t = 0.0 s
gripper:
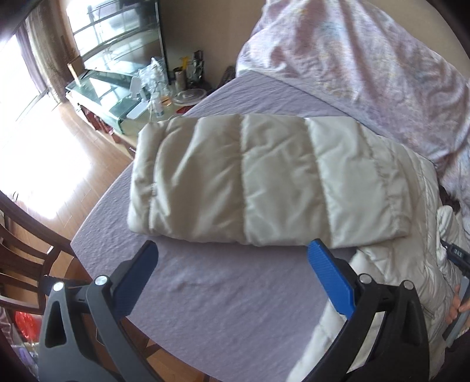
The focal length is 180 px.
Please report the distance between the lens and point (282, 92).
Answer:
approximately 0.305 m
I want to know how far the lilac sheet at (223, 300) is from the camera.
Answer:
approximately 0.156 m
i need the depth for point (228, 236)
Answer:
approximately 0.169 m
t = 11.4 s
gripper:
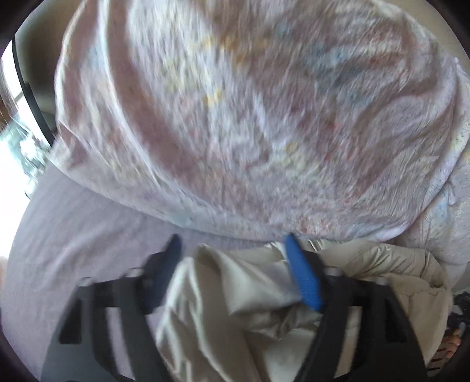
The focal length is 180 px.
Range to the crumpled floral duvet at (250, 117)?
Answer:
approximately 0.111 m
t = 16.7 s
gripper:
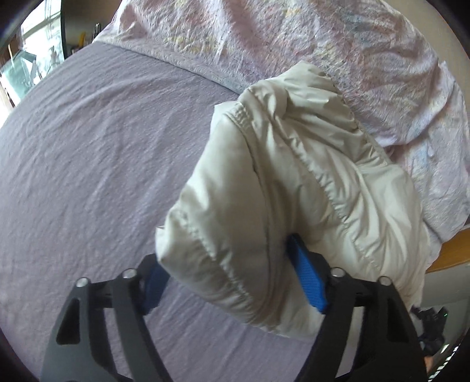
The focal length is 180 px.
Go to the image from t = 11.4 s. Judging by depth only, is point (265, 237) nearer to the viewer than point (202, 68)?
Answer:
no
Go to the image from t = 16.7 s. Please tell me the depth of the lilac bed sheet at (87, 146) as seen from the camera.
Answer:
approximately 0.097 m
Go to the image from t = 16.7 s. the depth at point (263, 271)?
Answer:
approximately 0.088 m
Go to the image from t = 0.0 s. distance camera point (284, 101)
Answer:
approximately 0.290 m
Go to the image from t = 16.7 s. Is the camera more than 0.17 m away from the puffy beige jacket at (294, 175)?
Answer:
no
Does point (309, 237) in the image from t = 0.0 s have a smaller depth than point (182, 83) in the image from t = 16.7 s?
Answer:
no
